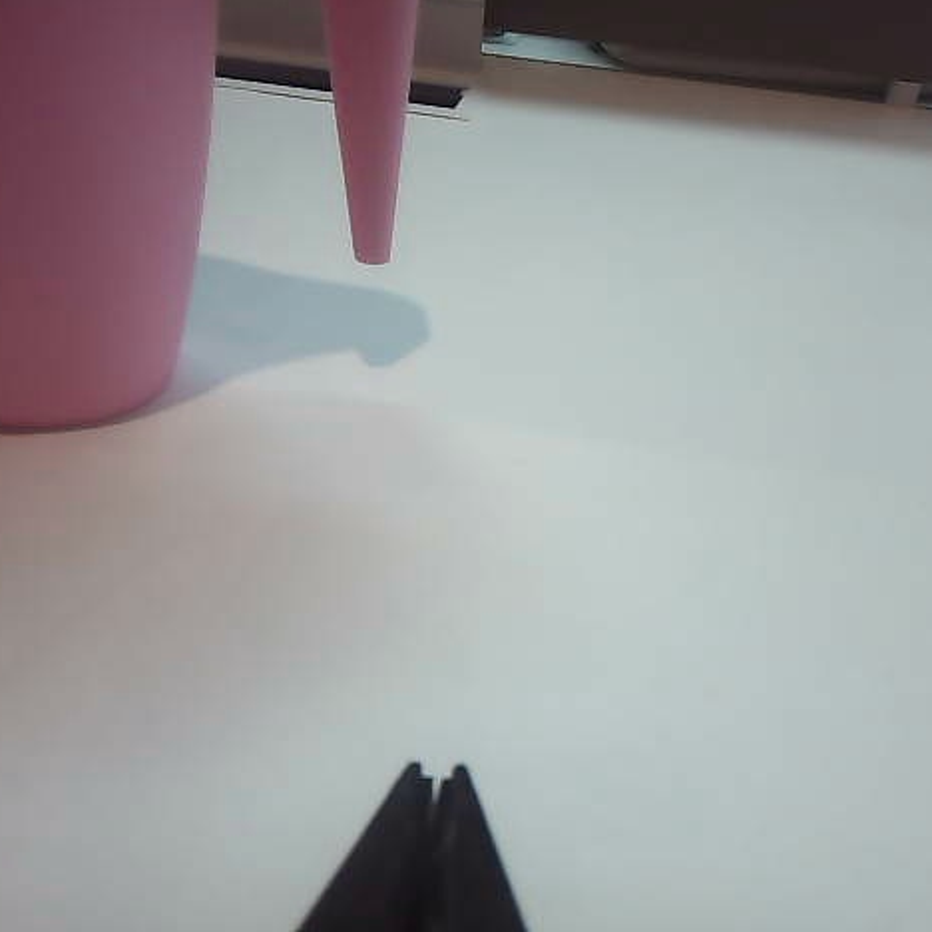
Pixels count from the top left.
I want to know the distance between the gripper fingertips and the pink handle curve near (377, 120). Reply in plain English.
From the end effector fingertips to the pink handle curve near (377, 120) it is 236 mm.
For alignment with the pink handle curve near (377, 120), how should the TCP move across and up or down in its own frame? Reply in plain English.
The alignment correction needed for the pink handle curve near (377, 120) in the gripper frame is 41 mm to the left and 22 mm up.
